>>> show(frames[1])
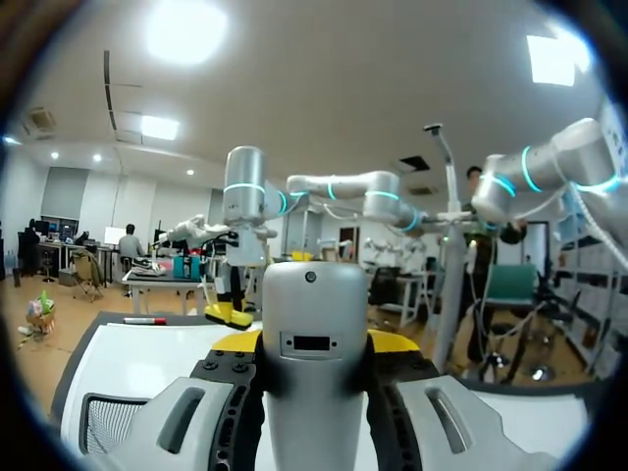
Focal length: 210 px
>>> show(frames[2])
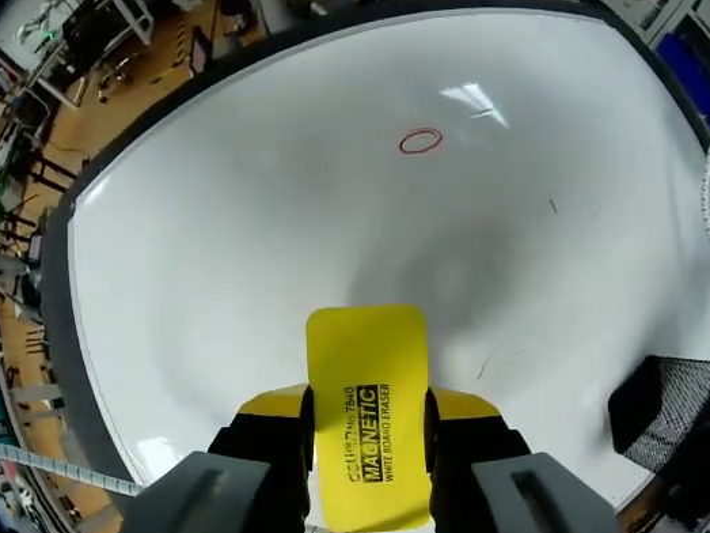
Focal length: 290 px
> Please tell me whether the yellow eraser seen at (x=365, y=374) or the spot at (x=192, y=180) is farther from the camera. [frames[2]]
The spot at (x=192, y=180)
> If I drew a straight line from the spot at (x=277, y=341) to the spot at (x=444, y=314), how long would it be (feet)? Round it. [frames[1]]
Around 4 ft
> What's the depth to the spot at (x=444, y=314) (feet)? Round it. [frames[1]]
Around 3 ft
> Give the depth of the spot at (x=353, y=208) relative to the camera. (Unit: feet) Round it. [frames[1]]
Around 17 ft
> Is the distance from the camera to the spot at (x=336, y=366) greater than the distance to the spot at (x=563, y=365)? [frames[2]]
No
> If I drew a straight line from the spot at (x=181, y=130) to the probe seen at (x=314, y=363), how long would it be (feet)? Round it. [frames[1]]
Around 12 ft
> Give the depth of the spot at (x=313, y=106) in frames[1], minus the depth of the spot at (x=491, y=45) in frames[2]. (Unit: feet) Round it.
6 ft
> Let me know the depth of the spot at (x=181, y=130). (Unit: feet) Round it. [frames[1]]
Around 8 ft
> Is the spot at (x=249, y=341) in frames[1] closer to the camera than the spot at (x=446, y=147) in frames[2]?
Yes
